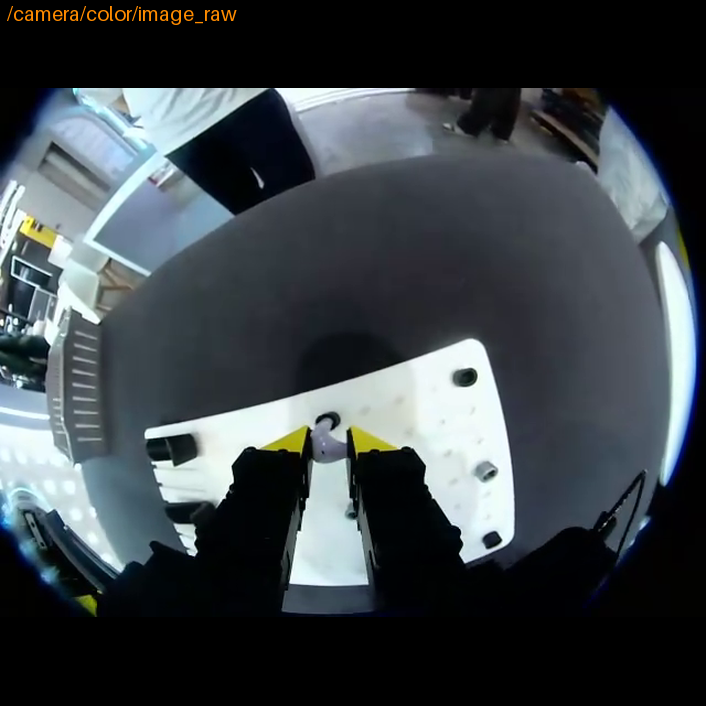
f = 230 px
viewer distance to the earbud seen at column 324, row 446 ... 9 cm
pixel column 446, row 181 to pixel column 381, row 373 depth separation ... 2 cm
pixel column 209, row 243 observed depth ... 19 cm
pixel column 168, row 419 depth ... 17 cm
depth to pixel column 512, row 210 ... 13 cm
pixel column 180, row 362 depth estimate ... 17 cm
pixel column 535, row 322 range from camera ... 12 cm
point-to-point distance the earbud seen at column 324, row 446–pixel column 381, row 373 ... 5 cm
